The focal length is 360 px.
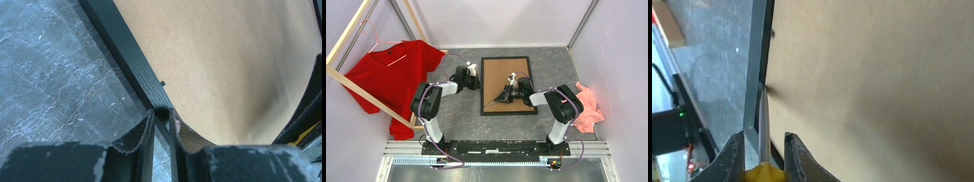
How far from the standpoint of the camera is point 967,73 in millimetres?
104

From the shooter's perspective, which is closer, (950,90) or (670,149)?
(950,90)

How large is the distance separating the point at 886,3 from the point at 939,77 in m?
0.03

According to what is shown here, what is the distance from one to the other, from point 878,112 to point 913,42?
3.1cm

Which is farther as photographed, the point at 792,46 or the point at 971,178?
the point at 792,46

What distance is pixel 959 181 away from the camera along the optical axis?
11.2 centimetres

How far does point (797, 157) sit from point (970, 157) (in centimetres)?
4.9

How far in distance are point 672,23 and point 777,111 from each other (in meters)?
0.36

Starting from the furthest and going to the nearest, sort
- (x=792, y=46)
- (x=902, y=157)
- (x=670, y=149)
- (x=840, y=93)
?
(x=670, y=149) → (x=792, y=46) → (x=840, y=93) → (x=902, y=157)

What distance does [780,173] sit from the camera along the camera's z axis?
0.401ft

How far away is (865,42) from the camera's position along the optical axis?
0.14 meters

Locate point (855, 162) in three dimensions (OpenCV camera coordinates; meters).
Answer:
(0.018, 0.031, 0.158)

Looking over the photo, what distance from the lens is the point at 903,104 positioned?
12.7 centimetres

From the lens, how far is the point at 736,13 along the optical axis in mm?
300

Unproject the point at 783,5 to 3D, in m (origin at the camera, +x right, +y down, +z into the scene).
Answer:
(-0.016, -0.044, 0.188)

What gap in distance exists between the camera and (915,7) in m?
0.12

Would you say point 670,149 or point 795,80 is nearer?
point 795,80

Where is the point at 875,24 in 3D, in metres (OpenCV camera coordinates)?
(0.021, -0.023, 0.132)

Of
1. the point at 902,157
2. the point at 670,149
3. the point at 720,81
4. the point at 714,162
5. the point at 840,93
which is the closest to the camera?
the point at 714,162

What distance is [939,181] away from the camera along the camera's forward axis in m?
0.12

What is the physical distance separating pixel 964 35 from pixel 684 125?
459mm

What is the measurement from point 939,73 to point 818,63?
0.07 metres

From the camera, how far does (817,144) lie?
0.610 ft
